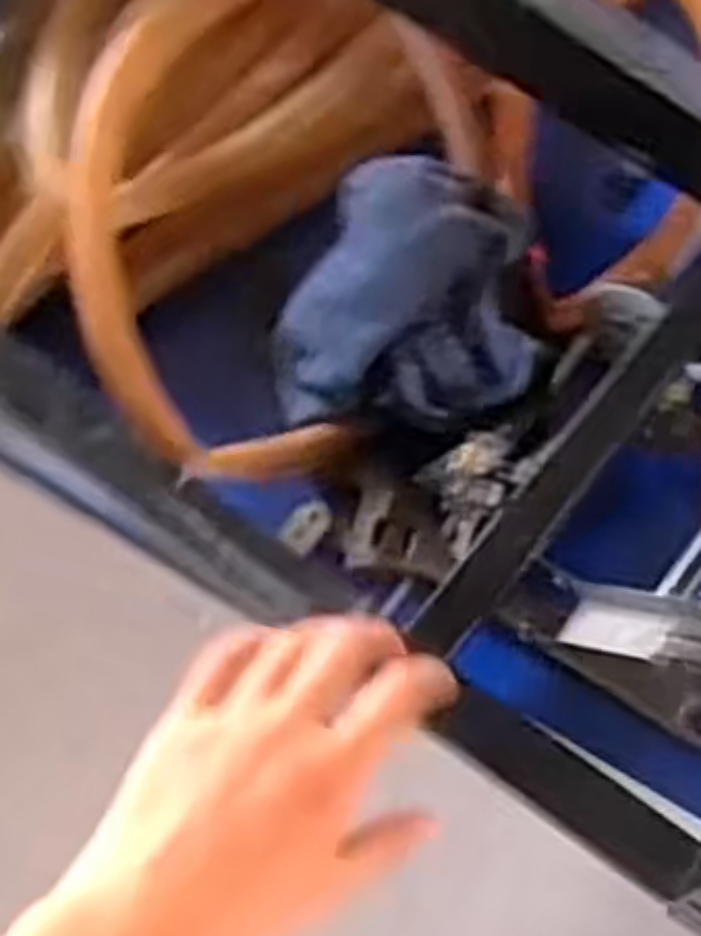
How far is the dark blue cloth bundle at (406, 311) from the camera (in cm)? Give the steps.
Opposite edges: (423, 155), (423, 434)
True size ~ 14.2 cm
Size in the image = 434 - 155 = 279 px
Focal length ~ 1340 px
Depth = focal length * true size / size in the image = 1340 * 14.2 / 279 = 68.2 cm
